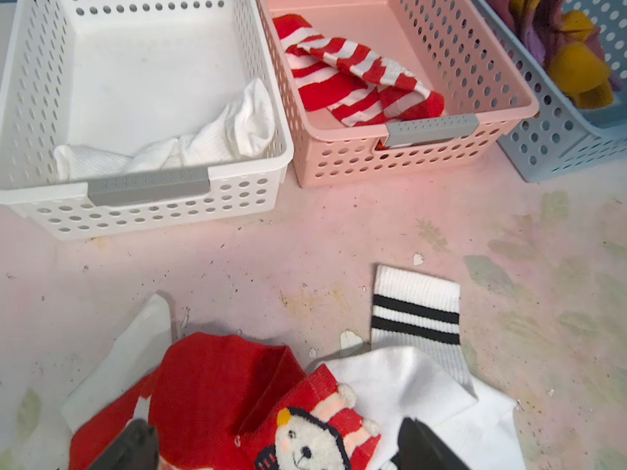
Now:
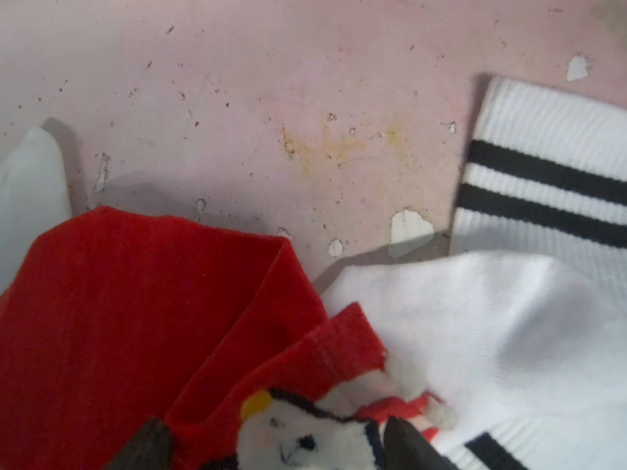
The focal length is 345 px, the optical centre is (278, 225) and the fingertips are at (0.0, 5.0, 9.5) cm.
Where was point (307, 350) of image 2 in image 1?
[305, 385]
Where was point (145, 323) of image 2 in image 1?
[225, 385]
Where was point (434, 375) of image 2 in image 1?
[371, 415]
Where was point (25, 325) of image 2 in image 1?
[168, 390]
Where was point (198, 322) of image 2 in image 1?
[249, 385]
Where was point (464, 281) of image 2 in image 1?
[378, 363]
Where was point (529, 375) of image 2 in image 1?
[414, 408]
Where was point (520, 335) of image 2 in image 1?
[407, 389]
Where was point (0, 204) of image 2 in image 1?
[136, 334]
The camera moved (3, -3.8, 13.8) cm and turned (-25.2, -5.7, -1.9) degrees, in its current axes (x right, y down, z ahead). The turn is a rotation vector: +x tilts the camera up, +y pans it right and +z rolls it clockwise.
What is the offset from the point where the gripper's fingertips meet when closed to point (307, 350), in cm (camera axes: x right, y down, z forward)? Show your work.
In image 1: (305, 385)
Lens distortion: small, but non-square pixels can throw off triangulation
Depth ≈ 9.3 cm
Right of the camera ≈ 0.8 cm
Down from the camera ≈ 3.1 cm
Offset = (right, down, depth) - fingertips = (0.8, 3.1, 9.3) - (0.0, 5.0, 9.5) = (0.8, -1.9, -0.2) cm
Is that point where the fingertips would close? maybe
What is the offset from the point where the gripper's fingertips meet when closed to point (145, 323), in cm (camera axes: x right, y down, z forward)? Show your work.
In image 1: (225, 385)
Lens distortion: small
Without the rotation = (225, 385) rotated by (25.2, 5.7, 1.9) degrees = (261, 221)
Parallax in x = 261 - 145 = 116 px
Pixels from centre = 261 - 278 = -17 px
Depth = (focal length · move right - pixels from centre · move ahead) / parallax = (345 · 3 - (-17) · 13.8) / 116 = (1035 - (-234.6)) / 116 = 1269.6 / 116 = 10.9 cm
Right of the camera ≈ -4.2 cm
Down from the camera ≈ 2.9 cm
Offset = (right, down, depth) - fingertips = (-4.2, 2.9, 10.9) - (0.0, 5.0, 9.5) = (-4.2, -2.1, 1.4) cm
Is that point where the fingertips would close? no
